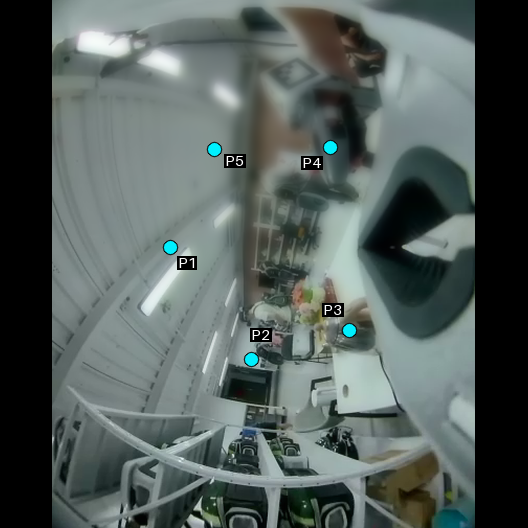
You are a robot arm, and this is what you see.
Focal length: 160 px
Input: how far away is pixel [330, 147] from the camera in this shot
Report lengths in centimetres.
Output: 16 cm
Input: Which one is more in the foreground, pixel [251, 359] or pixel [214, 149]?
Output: Pixel [214, 149]
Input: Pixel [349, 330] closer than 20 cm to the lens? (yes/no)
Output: No
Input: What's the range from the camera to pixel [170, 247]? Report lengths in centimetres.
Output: 225 cm
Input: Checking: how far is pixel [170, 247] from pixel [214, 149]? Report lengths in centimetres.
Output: 243 cm
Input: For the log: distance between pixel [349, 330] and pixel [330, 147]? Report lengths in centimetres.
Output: 41 cm
